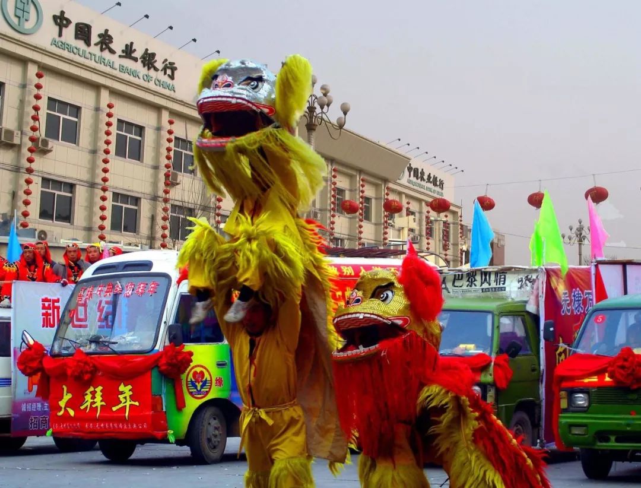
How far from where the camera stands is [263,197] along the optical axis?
5047mm

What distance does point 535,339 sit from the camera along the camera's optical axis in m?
10.4

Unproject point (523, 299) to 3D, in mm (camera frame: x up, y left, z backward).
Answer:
(-638, -2331, -10344)

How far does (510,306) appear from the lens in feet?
33.0

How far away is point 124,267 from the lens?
9.98 meters

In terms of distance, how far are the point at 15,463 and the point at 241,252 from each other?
6972mm

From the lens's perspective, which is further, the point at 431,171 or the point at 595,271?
the point at 431,171

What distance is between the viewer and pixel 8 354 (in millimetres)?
11023

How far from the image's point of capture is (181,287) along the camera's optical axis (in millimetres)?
9742

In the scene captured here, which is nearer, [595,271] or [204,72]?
[204,72]

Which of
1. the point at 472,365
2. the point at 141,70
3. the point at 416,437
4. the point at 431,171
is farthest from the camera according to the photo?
the point at 431,171

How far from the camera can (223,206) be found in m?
31.7

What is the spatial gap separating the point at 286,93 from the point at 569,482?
18.1 feet

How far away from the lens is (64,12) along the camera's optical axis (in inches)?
1028

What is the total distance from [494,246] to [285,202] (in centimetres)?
5338

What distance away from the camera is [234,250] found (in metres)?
4.66

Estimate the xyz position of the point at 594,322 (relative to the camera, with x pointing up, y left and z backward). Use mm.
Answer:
(-815, -2838, -9320)

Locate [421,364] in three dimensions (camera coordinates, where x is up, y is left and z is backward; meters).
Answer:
(-0.62, -0.52, -4.64)

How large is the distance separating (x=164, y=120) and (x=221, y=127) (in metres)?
25.7

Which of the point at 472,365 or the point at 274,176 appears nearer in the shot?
the point at 274,176

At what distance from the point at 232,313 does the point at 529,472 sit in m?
1.71

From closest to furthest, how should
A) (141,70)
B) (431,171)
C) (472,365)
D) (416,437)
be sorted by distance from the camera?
(416,437) → (472,365) → (141,70) → (431,171)

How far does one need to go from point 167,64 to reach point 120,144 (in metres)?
3.26
